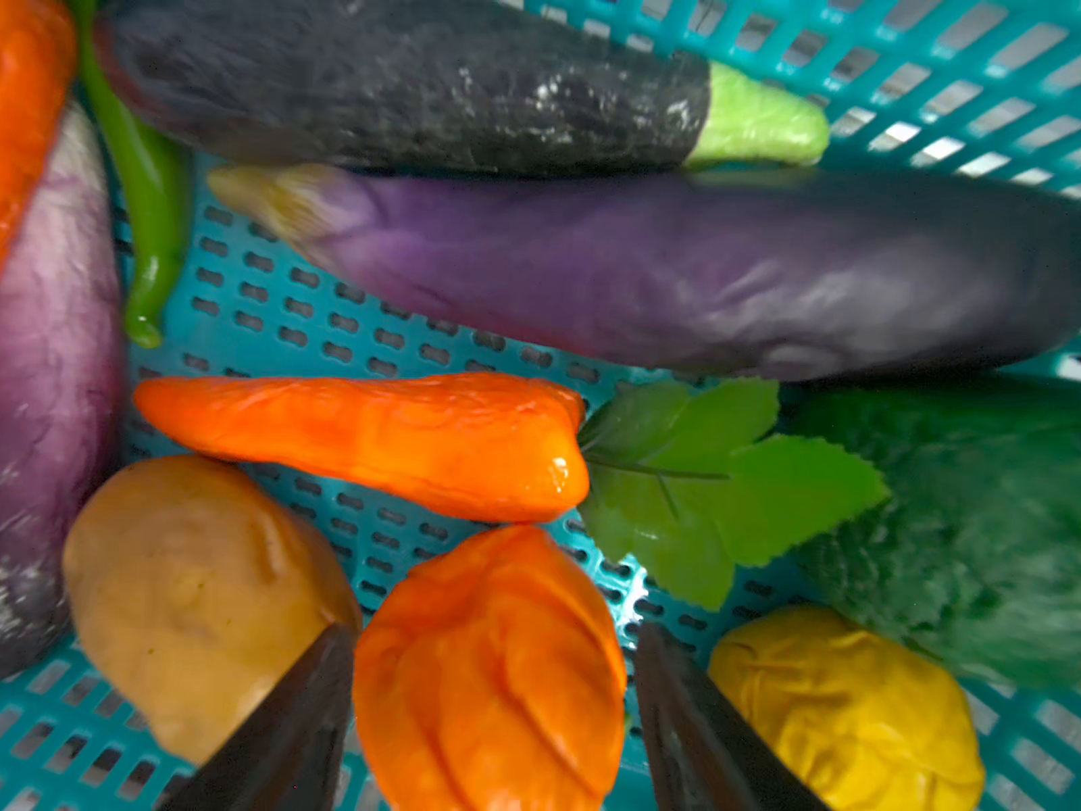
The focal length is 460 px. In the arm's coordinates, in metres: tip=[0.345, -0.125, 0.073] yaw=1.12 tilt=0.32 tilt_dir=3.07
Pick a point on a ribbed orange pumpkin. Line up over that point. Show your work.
Ribbed orange pumpkin: at (488, 691)
Where the gripper would land: (487, 650)
Error right in the picture: about 0.001 m
Error up in the picture: about 0.000 m
Picture right, in the arm's axes = (cos(yaw), sin(yaw)) = (cos(1.12), sin(1.12)) = (0.436, 0.900)
Picture up, in the arm's axes = (-sin(yaw), cos(yaw)) = (-0.900, 0.436)
Move = error right * picture right + error up * picture up = 0.001 * (0.436, 0.900) + 0.000 * (-0.900, 0.436) = (0.000, 0.001) m
Goal = tip + move = (0.345, -0.125) + (0.000, 0.001) = (0.345, -0.124) m
Length of the move = sqrt(0.000^2 + 0.001^2) = 0.001 m
Lined up before the move (within 0.02 m)? 0.001 < 0.02, so yes
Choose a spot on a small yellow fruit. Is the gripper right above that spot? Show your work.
Small yellow fruit: at (862, 716)
Where the gripper would land: (487, 650)
Error right in the picture: about 0.083 m
Error up in the picture: about -0.021 m
Picture right, in the arm's axes = (cos(yaw), sin(yaw)) = (cos(1.12), sin(1.12)) = (0.436, 0.900)
Picture up, in the arm's axes = (-sin(yaw), cos(yaw)) = (-0.900, 0.436)
Move = error right * picture right + error up * picture up = 0.083 * (0.436, 0.900) + (-0.021) * (-0.900, 0.436) = (0.055, 0.066) m
Goal = tip + move = (0.345, -0.125) + (0.055, 0.066) = (0.400, -0.059) m
Length of the move = sqrt(0.055^2 + 0.066^2) = 0.086 m
Lined up (within 0.02 m)? 0.086 >= 0.02, so no
